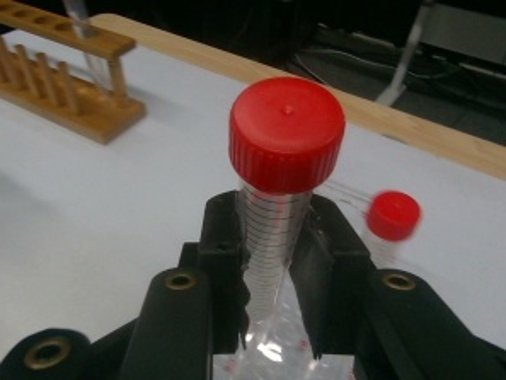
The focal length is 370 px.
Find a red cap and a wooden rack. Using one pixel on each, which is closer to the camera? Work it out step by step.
Red cap: at (285, 116), depth ≈ 5.6 cm
Wooden rack: at (94, 109), depth ≈ 39.2 cm
Compare the depths: 5.6 < 39.2
Closer: red cap
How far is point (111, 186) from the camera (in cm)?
33.6
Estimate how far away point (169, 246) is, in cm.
29.3
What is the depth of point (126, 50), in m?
0.349
